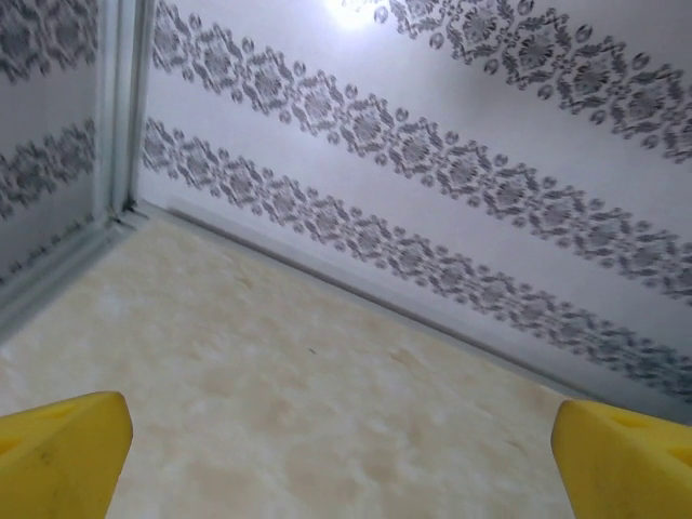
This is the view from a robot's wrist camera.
Query: What distance is pixel (231,104) from the camera at (centimetres)? Number only.
Result: 48.9
Query: When you look at this photo, can you tell me which of the two, pixel (519,135) or pixel (178,137), is positioned farther away from the camera that took it?
Result: pixel (178,137)
Query: Any idea how far pixel (314,347) is from pixel (178,137) (centimetres)? Number only.
Result: 30.6
